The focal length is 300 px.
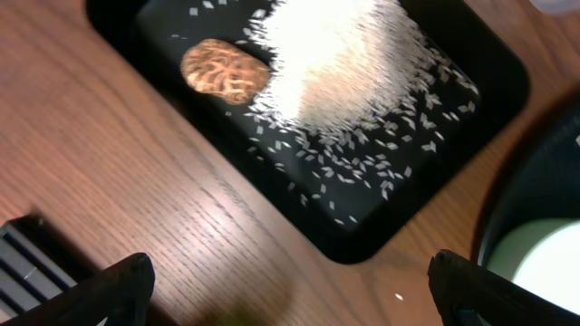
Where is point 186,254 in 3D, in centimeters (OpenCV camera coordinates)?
(-9.1, 7.9, 25.3)

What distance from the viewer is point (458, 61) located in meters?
0.230

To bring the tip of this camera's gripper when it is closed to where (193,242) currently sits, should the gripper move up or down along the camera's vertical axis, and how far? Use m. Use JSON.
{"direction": "down", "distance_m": 0.034}

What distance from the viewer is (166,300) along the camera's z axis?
255 millimetres

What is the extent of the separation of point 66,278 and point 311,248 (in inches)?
7.90

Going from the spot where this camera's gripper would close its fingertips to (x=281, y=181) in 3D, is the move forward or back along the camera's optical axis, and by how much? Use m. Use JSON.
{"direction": "forward", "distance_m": 0.147}

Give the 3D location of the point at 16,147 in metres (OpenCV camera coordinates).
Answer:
(-0.236, -0.014, 0.249)

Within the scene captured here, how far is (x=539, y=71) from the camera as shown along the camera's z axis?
0.773 ft

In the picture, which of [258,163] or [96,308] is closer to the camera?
[96,308]

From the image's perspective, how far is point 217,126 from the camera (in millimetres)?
240

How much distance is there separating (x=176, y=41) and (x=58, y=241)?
20.0 centimetres

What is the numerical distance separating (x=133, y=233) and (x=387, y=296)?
224mm

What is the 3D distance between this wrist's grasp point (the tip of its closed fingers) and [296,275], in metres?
0.167

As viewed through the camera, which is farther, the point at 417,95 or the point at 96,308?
the point at 417,95

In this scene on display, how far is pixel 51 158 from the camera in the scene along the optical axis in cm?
24.9

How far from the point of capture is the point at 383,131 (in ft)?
0.780

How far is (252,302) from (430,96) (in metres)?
0.227

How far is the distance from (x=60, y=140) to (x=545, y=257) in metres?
0.382

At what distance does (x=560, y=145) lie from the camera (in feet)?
0.771

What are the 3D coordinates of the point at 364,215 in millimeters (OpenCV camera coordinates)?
(60, 43, 243)

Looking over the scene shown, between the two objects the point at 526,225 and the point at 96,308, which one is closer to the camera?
the point at 96,308

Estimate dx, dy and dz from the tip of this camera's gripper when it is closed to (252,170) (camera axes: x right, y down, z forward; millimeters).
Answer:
(-32, -28, 146)

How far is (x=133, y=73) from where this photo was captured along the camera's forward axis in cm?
24.3

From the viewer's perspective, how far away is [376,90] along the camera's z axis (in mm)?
235

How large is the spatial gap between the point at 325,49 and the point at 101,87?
0.188m
